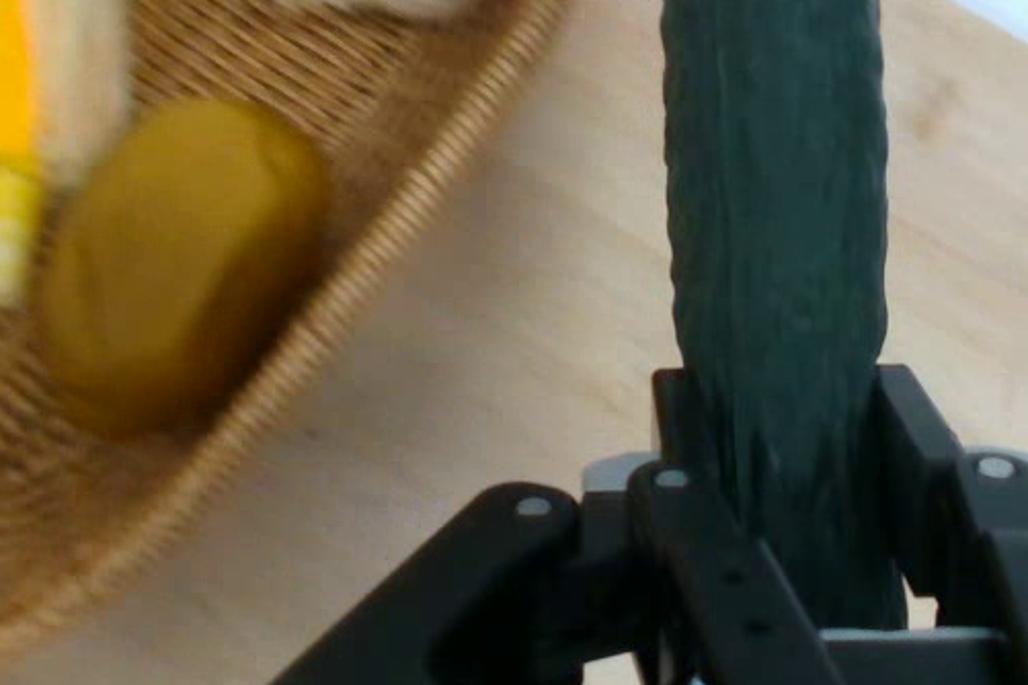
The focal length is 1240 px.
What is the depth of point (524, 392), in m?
0.359
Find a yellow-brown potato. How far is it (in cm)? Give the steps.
Position in the image: (185, 257)
Endpoints: (70, 413), (280, 117)
Size in the image = √((280 − 70)² + (413 − 117)²) = 363 px
Physical size ≈ 8.8 cm
Distance = focal length × physical size / size in the image = 1240 × 8.8 / 363 = 30.1 cm
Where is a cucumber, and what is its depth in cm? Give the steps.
Position in the image: (770, 15)
Endpoints: (670, 220), (885, 212)
Size in the image = √((885 − 670)² + (220 − 212)²) = 215 px
Physical size ≈ 3.2 cm
Distance = focal length × physical size / size in the image = 1240 × 3.2 / 215 = 18.5 cm
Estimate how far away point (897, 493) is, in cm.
17.0
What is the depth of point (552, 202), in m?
0.372
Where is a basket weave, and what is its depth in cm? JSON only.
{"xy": [44, 513], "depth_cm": 33.7}
